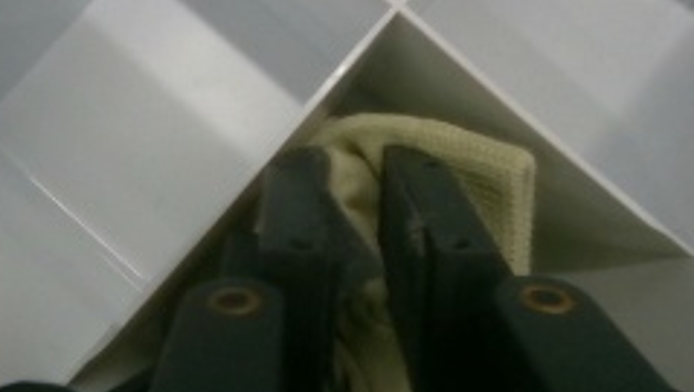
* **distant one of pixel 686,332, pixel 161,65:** Pixel 161,65
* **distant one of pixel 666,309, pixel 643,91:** Pixel 643,91
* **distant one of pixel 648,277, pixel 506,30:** Pixel 506,30
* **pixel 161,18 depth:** 14.7 centimetres
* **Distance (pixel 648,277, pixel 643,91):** 6.7 centimetres
